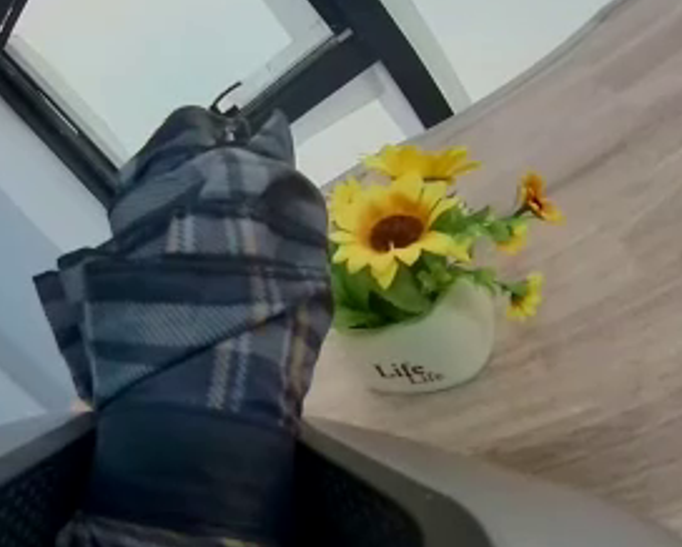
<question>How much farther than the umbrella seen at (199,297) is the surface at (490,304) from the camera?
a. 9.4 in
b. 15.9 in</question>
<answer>a. 9.4 in</answer>
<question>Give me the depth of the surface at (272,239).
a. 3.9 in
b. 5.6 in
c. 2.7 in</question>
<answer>a. 3.9 in</answer>
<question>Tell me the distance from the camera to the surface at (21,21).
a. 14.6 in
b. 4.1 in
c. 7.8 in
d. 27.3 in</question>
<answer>d. 27.3 in</answer>
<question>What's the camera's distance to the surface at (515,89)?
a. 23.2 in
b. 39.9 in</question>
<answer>a. 23.2 in</answer>
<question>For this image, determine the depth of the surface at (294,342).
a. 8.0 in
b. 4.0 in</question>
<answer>b. 4.0 in</answer>
